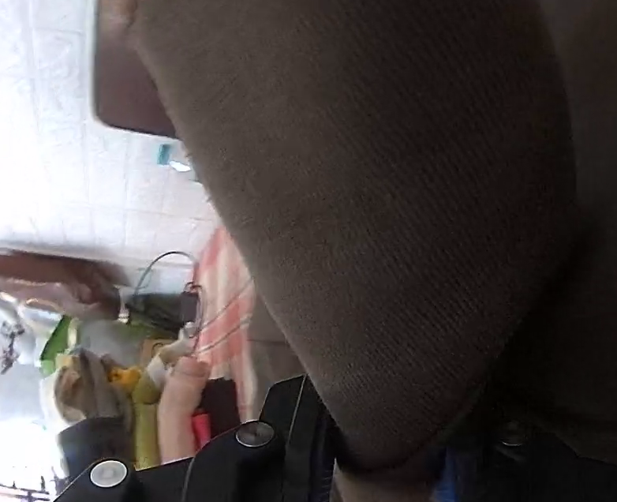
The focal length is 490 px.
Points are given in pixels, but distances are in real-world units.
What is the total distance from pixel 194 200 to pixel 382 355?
836mm

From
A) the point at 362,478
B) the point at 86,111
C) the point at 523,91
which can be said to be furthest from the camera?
the point at 86,111

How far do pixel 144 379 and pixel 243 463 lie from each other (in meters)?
0.704

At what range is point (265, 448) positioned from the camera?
84 mm

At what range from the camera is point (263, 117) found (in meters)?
0.072

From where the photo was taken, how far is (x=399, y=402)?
8.4cm

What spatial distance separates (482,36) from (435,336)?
4.8 cm

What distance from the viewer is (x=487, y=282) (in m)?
0.076

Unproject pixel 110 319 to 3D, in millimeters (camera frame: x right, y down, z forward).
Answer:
(-632, 223, 1450)

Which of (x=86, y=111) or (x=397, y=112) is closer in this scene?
(x=397, y=112)

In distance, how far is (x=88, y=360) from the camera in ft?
2.310

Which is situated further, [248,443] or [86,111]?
[86,111]

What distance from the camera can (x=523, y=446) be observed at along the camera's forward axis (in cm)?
7.7

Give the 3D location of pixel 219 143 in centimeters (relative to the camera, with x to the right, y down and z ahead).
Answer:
(-1.5, -1.7, 7.8)

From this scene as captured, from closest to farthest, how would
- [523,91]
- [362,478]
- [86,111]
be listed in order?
[523,91] → [362,478] → [86,111]

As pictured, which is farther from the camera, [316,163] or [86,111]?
[86,111]

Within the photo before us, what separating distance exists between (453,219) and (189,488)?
0.199 feet

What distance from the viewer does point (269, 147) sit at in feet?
0.243

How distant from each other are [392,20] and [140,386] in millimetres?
741

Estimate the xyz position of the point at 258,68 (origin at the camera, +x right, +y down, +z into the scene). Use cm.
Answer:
(-0.8, -2.7, 6.8)

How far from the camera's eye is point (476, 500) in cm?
7.1

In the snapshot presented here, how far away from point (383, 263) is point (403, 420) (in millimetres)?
32

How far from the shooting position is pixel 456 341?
0.080m
